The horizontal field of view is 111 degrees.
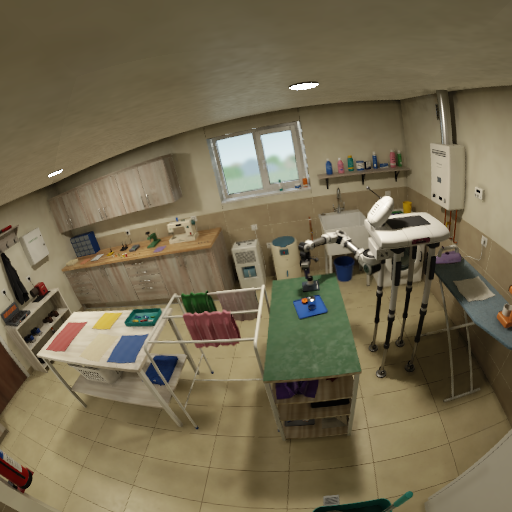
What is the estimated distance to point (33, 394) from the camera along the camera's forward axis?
7.391ft

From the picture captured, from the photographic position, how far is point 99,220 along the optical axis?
3466 millimetres

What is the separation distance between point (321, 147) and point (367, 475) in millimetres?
3353

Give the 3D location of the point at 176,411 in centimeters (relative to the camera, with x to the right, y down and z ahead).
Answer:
(-72.6, 142.0, 206.1)

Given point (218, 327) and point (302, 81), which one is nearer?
point (302, 81)

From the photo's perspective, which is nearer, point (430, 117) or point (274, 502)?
point (274, 502)

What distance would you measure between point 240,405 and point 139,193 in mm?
2812

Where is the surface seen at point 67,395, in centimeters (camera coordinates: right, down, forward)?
(-222.9, 165.0, 227.2)

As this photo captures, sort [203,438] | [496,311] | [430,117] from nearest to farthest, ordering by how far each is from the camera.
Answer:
[496,311], [203,438], [430,117]

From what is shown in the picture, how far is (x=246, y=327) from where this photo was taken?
3001 millimetres

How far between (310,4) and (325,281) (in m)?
1.873

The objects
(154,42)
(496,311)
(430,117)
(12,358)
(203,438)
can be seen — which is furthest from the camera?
(12,358)

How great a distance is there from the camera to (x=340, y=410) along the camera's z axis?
4.814 feet

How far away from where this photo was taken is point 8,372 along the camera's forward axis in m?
2.231

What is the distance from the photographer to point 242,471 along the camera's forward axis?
1.479 m

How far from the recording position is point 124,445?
5.662ft

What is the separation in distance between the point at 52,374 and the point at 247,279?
3117 mm

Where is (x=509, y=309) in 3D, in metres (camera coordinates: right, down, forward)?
(1.577, 0.333, 1.088)

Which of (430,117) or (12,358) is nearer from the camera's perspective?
(430,117)

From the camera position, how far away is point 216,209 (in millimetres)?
3553

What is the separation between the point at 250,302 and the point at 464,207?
2.082 meters

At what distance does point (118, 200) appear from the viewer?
329.6 cm

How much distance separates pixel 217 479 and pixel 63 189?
4.627 m
